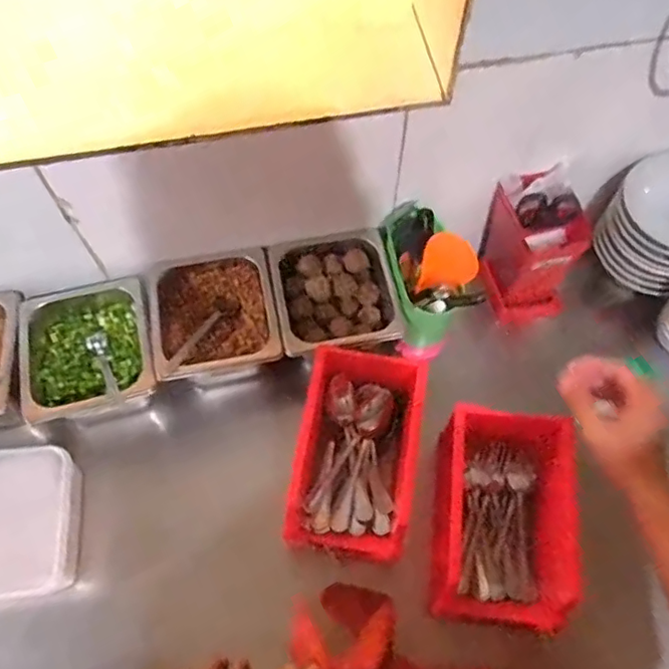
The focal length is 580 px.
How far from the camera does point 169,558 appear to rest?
2.907ft

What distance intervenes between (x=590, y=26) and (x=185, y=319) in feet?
2.099

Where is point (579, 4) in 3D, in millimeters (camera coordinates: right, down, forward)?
(301, -406, 718)

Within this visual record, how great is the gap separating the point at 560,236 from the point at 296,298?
0.357 meters

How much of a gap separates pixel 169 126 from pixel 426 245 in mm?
533

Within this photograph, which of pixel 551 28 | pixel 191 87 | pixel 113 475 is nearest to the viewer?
pixel 551 28

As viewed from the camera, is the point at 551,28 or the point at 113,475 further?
the point at 113,475

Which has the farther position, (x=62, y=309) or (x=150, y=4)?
(x=150, y=4)

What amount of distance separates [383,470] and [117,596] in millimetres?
438

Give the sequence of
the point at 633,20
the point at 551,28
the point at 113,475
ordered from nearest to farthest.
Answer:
the point at 633,20 → the point at 551,28 → the point at 113,475

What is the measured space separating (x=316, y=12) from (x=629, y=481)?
0.788 metres

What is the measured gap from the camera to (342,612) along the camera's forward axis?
26.05 inches

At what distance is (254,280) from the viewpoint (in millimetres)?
793

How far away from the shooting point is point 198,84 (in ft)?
3.230

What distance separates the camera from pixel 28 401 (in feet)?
2.302

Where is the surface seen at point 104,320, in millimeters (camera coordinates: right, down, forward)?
(-312, -18, 792)

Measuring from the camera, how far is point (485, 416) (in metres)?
0.688

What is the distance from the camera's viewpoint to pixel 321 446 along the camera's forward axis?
75.2cm

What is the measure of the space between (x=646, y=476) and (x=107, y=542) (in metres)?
0.707

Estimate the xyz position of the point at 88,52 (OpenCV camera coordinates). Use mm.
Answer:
(-388, -446, 922)

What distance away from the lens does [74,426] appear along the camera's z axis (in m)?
0.823

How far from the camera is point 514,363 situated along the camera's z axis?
1.050 meters

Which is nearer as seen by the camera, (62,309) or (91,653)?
(91,653)
